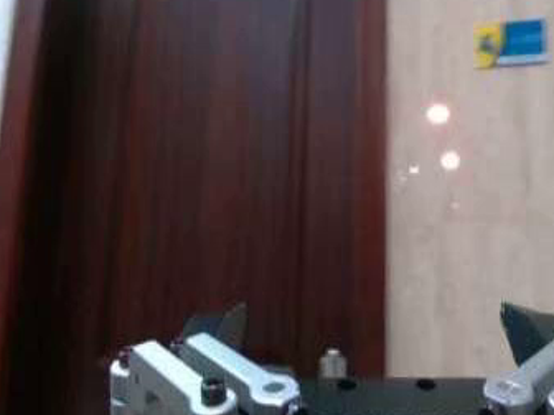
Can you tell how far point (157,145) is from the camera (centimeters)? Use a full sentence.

The estimated depth of point (157,145) from the camera is 116.3 cm.

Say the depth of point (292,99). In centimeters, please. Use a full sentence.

Point (292,99) is at a depth of 106.8 cm.

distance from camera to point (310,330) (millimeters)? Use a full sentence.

The camera is separated from point (310,330) by 1001 mm.

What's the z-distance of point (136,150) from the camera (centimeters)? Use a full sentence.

The distance from the camera to point (136,150) is 117.9 cm.

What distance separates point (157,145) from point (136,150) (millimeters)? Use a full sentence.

The Euclidean distance from point (157,145) to point (136,150) measures 50 mm.

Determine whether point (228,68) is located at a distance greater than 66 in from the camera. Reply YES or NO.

NO

